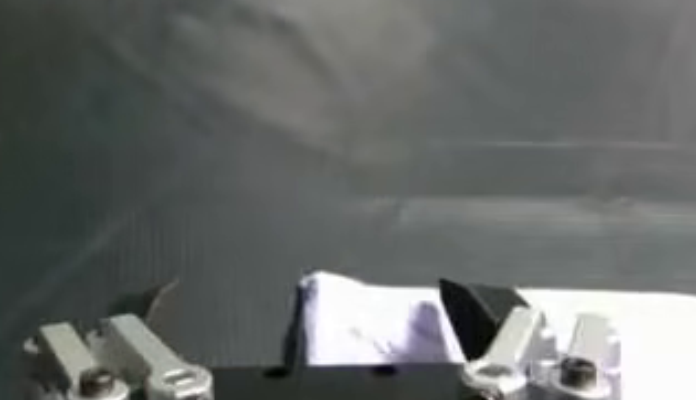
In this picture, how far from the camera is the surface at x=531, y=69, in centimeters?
35.2

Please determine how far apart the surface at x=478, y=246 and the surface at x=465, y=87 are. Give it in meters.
0.094

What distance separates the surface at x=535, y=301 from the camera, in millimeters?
255

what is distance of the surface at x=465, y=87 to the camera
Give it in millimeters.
332

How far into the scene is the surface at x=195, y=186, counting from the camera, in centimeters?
26.1

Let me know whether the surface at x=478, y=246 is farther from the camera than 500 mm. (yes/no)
No

